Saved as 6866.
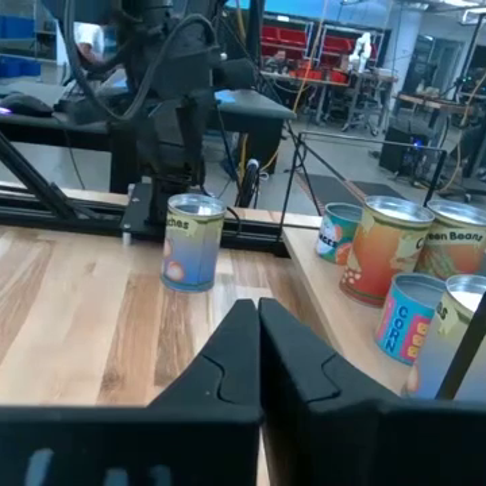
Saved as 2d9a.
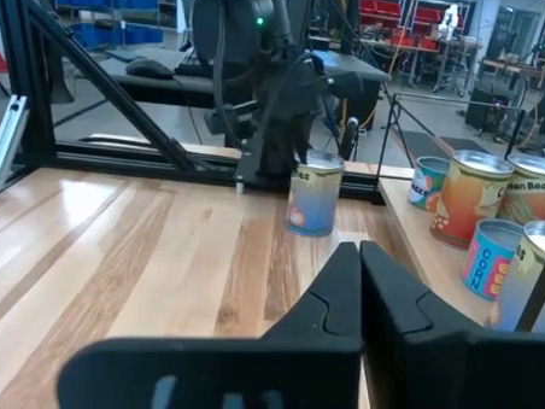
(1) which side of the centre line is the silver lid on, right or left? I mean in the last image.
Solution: right
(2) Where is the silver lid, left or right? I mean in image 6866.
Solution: right
